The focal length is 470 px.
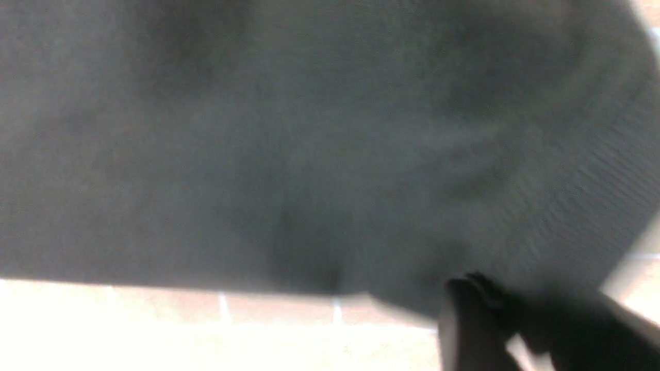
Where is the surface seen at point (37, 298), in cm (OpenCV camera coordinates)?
(-12.0, 4.2, 18.7)

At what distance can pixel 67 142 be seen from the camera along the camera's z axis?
151mm

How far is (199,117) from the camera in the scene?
144 mm

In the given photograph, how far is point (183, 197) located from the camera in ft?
0.517

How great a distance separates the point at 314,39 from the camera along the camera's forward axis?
0.432 feet

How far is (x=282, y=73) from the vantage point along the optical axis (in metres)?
0.136

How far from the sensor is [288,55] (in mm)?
134

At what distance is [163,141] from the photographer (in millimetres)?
149

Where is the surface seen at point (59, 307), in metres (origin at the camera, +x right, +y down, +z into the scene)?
(-0.113, 0.046, 0.189)

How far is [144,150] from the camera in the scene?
151 mm

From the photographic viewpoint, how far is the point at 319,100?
139 mm

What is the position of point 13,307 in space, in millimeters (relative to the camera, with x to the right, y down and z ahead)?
(-133, 46, 191)
